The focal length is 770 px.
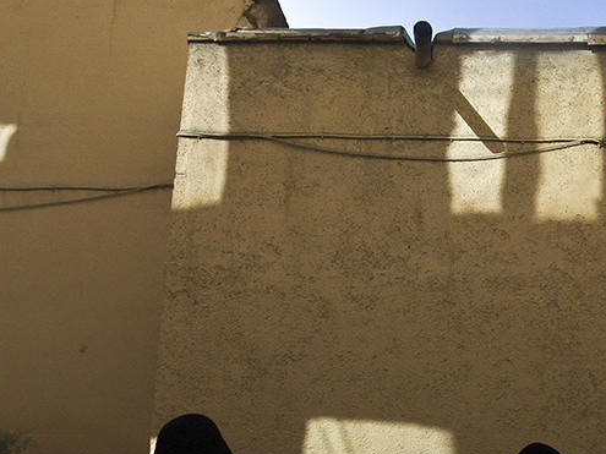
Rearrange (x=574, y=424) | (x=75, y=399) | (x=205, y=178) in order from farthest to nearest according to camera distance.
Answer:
(x=75, y=399), (x=205, y=178), (x=574, y=424)

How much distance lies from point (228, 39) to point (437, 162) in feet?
5.79

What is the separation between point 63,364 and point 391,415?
327cm

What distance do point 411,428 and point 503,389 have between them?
0.65 metres

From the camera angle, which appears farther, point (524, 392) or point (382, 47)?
point (382, 47)

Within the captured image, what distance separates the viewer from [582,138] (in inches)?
204

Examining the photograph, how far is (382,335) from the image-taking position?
509cm

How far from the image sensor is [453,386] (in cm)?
490

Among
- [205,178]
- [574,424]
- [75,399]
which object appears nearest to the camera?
[574,424]

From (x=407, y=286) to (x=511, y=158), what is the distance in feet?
3.82

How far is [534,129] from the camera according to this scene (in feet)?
17.3

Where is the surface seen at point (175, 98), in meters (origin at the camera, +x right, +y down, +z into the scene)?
(-1.10, -1.16, 7.47)

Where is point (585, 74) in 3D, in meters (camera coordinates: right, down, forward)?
(2.02, -1.10, 5.31)

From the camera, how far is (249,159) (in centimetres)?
557

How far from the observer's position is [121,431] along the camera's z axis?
6729mm

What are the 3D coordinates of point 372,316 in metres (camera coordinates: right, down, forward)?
(0.48, 0.60, 5.13)

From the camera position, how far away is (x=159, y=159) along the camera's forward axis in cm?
731

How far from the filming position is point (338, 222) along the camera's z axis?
5353mm

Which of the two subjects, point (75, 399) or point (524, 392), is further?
point (75, 399)

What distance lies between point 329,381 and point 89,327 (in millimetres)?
2752

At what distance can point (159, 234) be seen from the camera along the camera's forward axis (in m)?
7.08

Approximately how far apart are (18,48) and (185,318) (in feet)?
12.6

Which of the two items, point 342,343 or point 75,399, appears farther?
point 75,399
